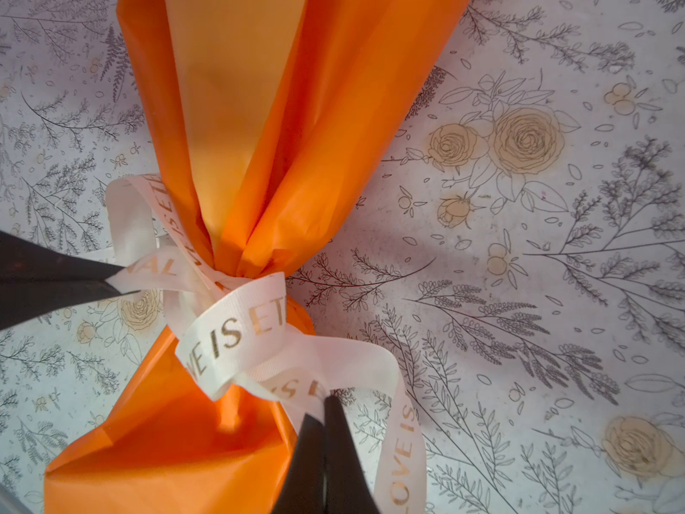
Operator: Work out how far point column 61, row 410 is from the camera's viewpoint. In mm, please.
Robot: About 224 mm.
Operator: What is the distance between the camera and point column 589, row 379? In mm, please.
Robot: About 163 mm.
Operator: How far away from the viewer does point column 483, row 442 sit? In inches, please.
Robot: About 7 in.
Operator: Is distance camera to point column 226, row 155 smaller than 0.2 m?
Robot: Yep.
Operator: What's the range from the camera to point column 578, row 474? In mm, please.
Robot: About 161 mm.
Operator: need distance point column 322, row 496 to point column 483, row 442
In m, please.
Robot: About 0.14 m.
